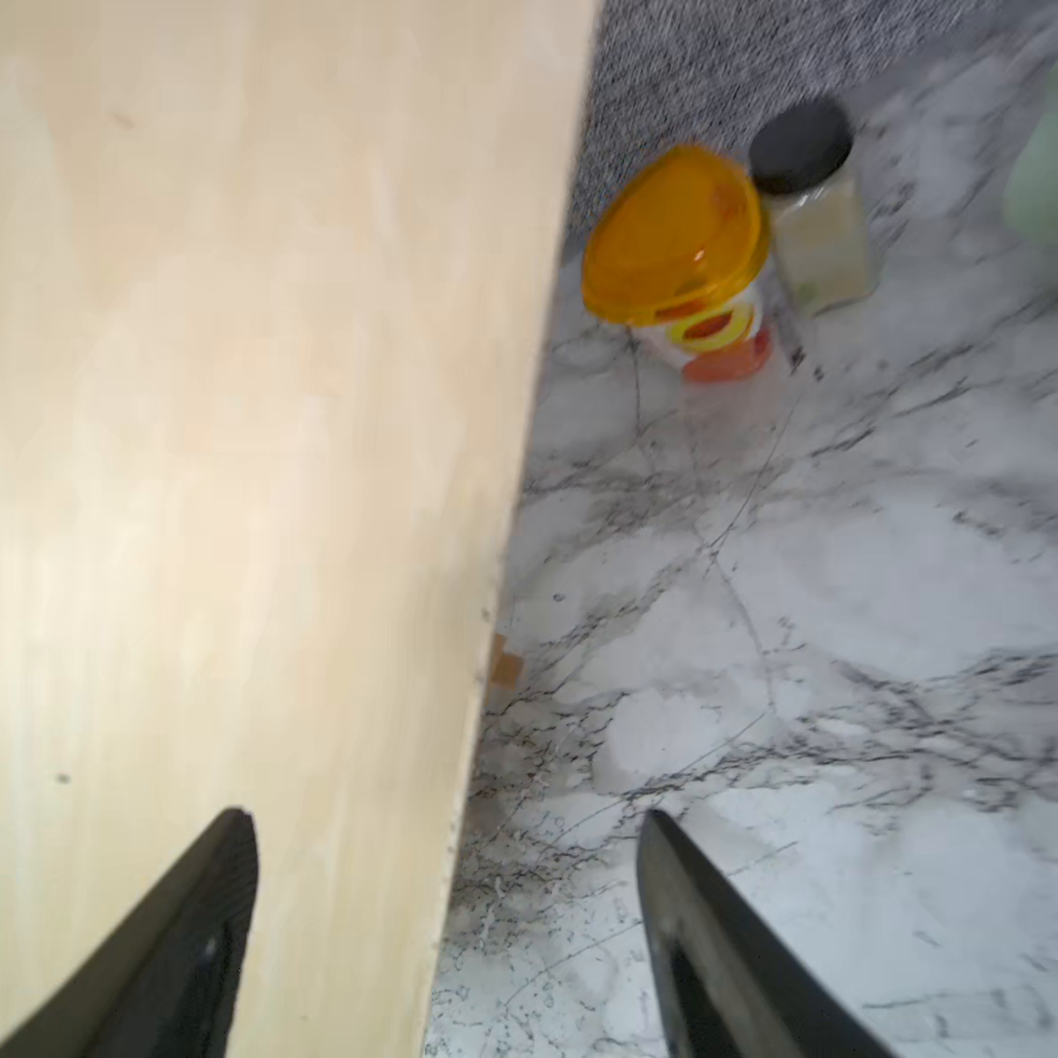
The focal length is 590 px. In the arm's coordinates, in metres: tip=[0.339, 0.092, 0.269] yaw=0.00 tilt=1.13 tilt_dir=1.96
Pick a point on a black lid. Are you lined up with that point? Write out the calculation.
Black lid: at (801, 147)
Going straight down, the gripper lands at: (799, 876)
Gap right in the picture: about 0.097 m
Gap up in the picture: about 0.283 m
Picture right, in the arm's axes = (cos(yaw), sin(yaw)) = (cos(0.00), sin(0.00)) = (1.000, 0.000)
Picture up, in the arm's axes = (-sin(yaw), cos(yaw)) = (0.000, 1.000)
Move = gap right * picture right + gap up * picture up = 0.097 * (1.000, 0.000) + 0.283 * (0.000, 1.000) = (0.097, 0.283) m
Goal = tip + move = (0.339, 0.092) + (0.097, 0.283) = (0.436, 0.375) m
Distance to move = sqrt(0.097^2 + 0.283^2) = 0.299 m
Lined up (within 0.02 m)? 0.299 >= 0.02, so no
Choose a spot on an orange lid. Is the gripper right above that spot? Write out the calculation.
Orange lid: at (675, 240)
Going straight down, the gripper lands at: (799, 876)
Gap right in the picture: about 0.034 m (measured in the arm's xy plane; from this camera angle, the point appears left of the landing spot)
Gap up in the picture: about 0.265 m
Picture right, in the arm's axes = (cos(yaw), sin(yaw)) = (cos(0.00), sin(0.00)) = (1.000, 0.000)
Picture up, in the arm's axes = (-sin(yaw), cos(yaw)) = (0.000, 1.000)
Move = gap right * picture right + gap up * picture up = 0.034 * (1.000, 0.000) + 0.265 * (0.000, 1.000) = (0.034, 0.265) m
Goal = tip + move = (0.339, 0.092) + (0.034, 0.265) = (0.373, 0.357) m
Distance to move = sqrt(0.034^2 + 0.265^2) = 0.267 m
Lined up (within 0.02 m)? 0.267 >= 0.02, so no
